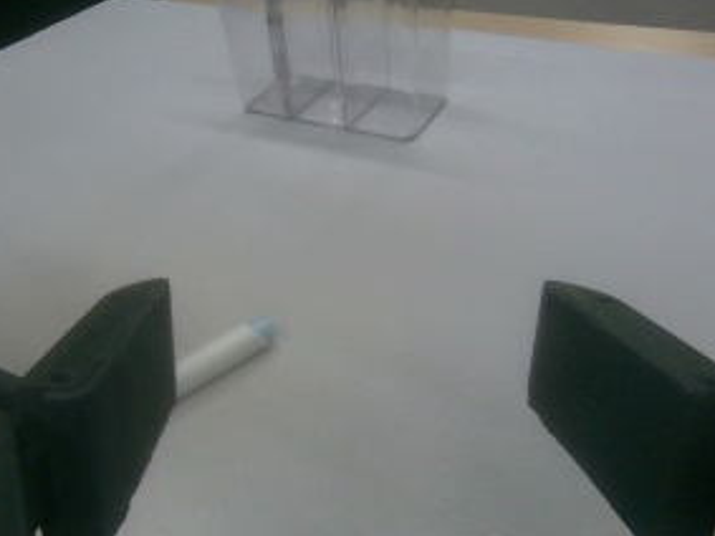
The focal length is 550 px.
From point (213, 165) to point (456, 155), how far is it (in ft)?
0.47

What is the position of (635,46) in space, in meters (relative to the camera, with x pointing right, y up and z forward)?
(0.211, 0.169, 0.443)

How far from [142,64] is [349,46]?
0.24 m

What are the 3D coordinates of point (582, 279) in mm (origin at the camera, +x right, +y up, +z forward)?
(93, -5, 239)

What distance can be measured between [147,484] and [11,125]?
33.6 centimetres

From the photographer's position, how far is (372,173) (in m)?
0.31

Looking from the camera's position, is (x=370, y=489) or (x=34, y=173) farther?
(x=34, y=173)

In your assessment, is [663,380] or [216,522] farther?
[216,522]

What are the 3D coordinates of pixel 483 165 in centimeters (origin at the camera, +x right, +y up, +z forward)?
(6.7, 5.5, 30.6)

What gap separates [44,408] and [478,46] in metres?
0.42

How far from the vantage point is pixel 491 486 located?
0.17 meters

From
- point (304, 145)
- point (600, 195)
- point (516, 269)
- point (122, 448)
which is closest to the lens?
point (122, 448)

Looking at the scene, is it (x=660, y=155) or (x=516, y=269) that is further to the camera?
(x=660, y=155)

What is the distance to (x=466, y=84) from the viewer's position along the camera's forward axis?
0.38 meters

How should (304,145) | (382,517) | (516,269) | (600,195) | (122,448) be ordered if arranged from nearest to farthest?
(122,448), (382,517), (516,269), (600,195), (304,145)

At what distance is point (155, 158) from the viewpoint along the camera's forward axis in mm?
339

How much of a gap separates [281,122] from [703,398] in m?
0.32

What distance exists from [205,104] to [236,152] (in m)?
0.08

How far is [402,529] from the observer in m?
0.17

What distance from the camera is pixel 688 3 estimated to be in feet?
4.97

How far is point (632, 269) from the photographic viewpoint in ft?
0.79

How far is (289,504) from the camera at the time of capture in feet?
0.57

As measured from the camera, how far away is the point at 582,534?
16.3 centimetres
